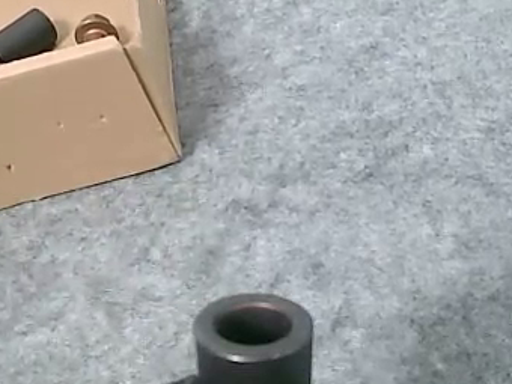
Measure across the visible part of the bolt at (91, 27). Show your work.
True size ≈ 1.9 cm
Endpoints: (75, 29), (115, 26)
Apparent size = √((115 − 75)² + (29 − 26)²) = 40 px
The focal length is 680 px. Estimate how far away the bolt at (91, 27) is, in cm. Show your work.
Depth = focal length × true size ÷ apparent size = 680 × 1.9 ÷ 40 = 32.3 cm
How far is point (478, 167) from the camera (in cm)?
27.1
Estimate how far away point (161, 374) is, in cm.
25.2
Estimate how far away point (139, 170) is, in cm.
29.7
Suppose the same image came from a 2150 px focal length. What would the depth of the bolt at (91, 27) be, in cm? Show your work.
Depth = focal length × true size ÷ apparent size = 2150 × 1.9 ÷ 40 = 102.1 cm
